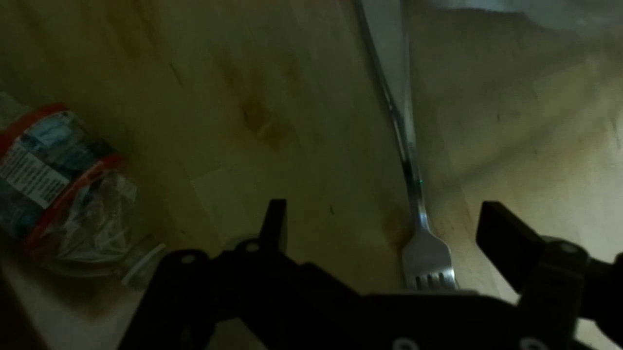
From where the picture was taken, point 435,217 is about 19.2 cm away.
From the viewpoint of this photo, point 363,224 is 19.9 cm away.
From where the picture was taken, point 376,212 is about 19.7 cm away.
A string stretched from point 568,160 to point 363,224 would measure 10.6 cm.
